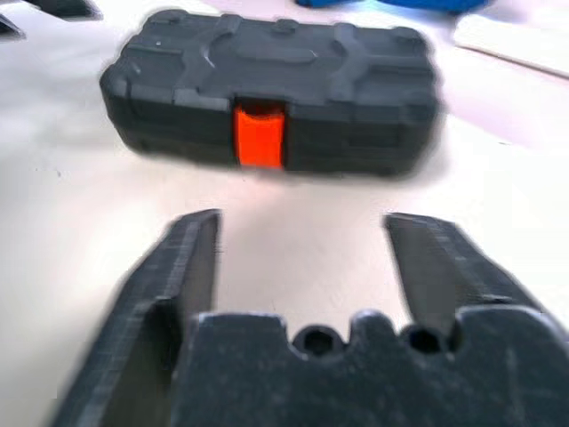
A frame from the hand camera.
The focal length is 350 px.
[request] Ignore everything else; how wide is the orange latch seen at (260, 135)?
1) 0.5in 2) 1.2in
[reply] 2
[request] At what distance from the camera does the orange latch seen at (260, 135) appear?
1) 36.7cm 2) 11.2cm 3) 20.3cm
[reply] 3
